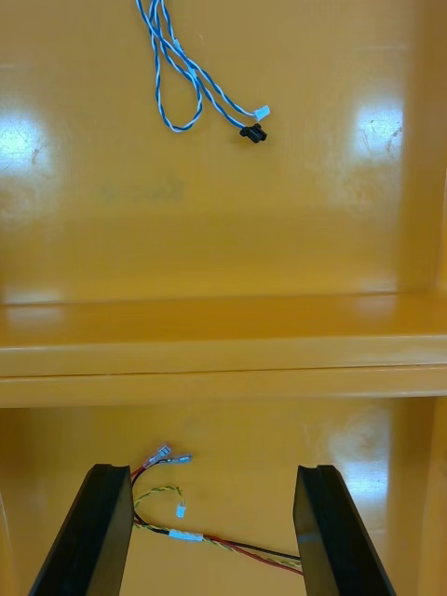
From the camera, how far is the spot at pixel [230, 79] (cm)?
19.8 cm

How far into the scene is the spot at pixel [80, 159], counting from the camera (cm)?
20.9 cm

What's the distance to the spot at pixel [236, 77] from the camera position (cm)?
19.8 cm

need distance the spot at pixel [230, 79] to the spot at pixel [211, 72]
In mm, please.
11 mm

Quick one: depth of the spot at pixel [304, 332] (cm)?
17.2 cm

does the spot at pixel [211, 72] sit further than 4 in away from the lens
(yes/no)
yes

